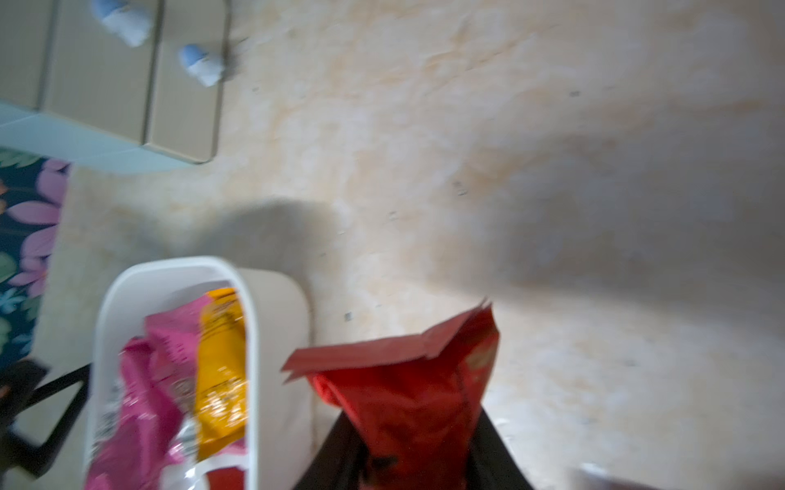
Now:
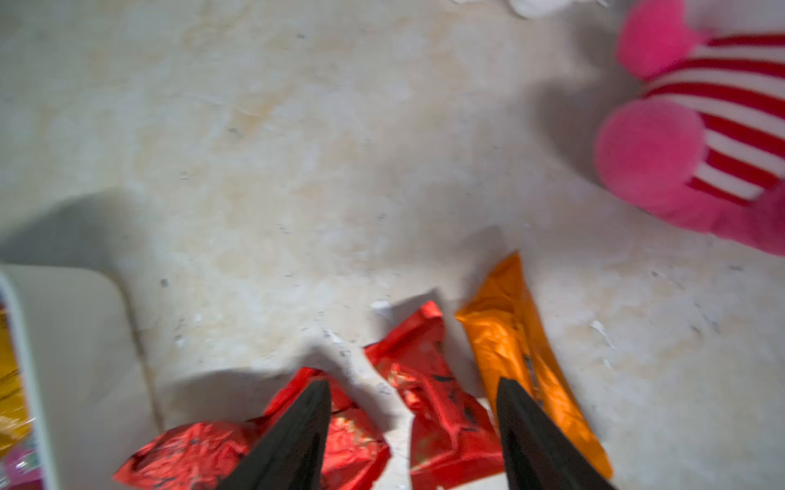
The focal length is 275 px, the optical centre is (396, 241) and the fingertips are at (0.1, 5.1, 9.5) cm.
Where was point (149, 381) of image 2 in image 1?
[314, 408]
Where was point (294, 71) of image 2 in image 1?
[554, 136]
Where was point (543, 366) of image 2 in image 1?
out of view
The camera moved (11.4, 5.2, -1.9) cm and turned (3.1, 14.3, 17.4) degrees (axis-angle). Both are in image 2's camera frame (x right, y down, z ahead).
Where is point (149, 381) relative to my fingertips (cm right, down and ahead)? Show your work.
Same point in image 1: (314, 408)
Lens distortion: small
With the camera's turn undone = (314, 408) rotated by (-3.1, -14.3, -17.4) degrees = (294, 476)
Parallax in x = 294 - 149 = 145 px
Pixels from centre = 294 - 396 = -102 px
Depth = (focal length * move right - pixels from centre * move ahead) / parallax = (275 * 11.4 - (-102) * (-1.9)) / 145 = (3135 - 193.8) / 145 = 2941.2 / 145 = 20.3 cm
Right of the camera ~ -18.3 cm
Down from the camera ~ 9.6 cm
Offset = (right, down, depth) - fingertips = (-18.3, 9.6, 20.3) - (0.1, 5.1, 9.5) = (-18.4, 4.5, 10.8) cm
If I closed now, would that point be between the fingertips? no
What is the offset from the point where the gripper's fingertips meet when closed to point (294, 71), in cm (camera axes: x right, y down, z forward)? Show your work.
Same point in image 1: (554, 136)
Lens distortion: small
With the camera's turn undone = (554, 136) rotated by (-3.1, -14.3, -17.4) degrees = (440, 133)
Parallax in x = 440 - 294 = 146 px
Pixels from centre = 440 - 396 = 44 px
Depth = (focal length * move right - pixels from centre * move ahead) / parallax = (275 * 11.4 - 44 * (-1.9)) / 146 = (3135 - (-83.6)) / 146 = 3218.6 / 146 = 22.0 cm
Right of the camera ~ -8.2 cm
Down from the camera ~ -12.7 cm
Offset = (right, down, depth) - fingertips = (-8.2, -12.7, 22.0) - (0.1, 5.1, 9.5) = (-8.3, -17.8, 12.5) cm
If I closed now, would that point be between the fingertips? no
